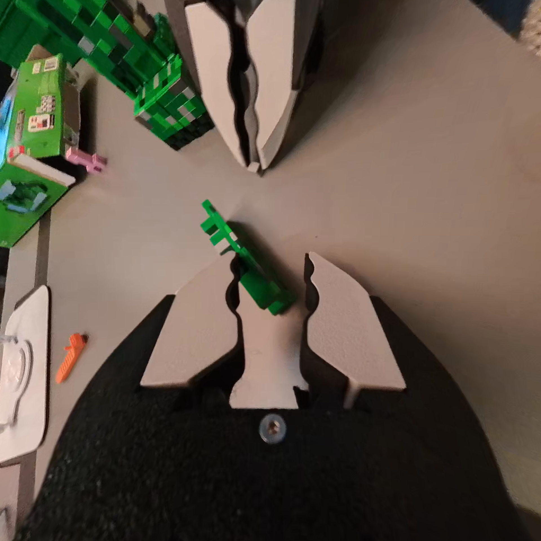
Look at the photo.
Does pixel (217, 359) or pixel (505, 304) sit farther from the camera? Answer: pixel (505, 304)
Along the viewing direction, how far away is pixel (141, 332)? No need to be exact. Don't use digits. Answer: eight centimetres
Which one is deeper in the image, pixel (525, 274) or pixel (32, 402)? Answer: pixel (32, 402)
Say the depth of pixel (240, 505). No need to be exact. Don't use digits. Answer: four centimetres
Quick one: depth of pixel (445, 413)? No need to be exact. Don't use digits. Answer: six centimetres
